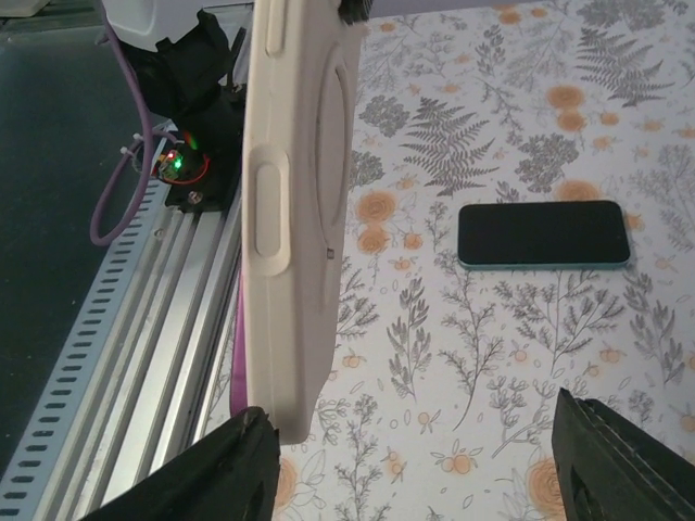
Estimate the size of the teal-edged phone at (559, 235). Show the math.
Real size ≈ 14.7 cm
Edge pixels: (457, 237), (626, 234)
Size in the image = √((626 - 457)² + (237 - 234)²) = 169 px
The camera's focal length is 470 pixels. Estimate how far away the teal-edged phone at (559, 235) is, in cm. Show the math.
Distance from the camera = focal length · real size / size in the image = 470 · 14.7 / 169 = 40.9 cm
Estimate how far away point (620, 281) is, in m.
0.39
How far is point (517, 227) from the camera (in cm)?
42.4
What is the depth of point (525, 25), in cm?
60.4
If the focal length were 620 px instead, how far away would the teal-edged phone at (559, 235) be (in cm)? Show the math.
Distance from the camera = focal length · real size / size in the image = 620 · 14.7 / 169 = 53.9 cm
